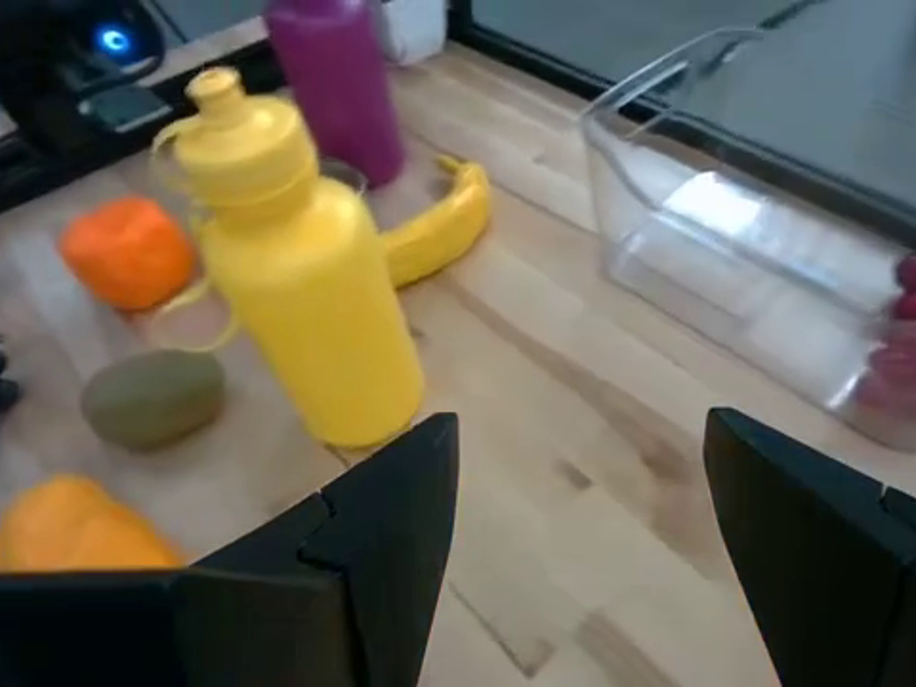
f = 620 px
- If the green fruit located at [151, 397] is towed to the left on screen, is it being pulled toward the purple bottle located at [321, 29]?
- No
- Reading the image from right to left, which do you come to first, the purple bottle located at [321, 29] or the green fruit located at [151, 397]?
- The purple bottle
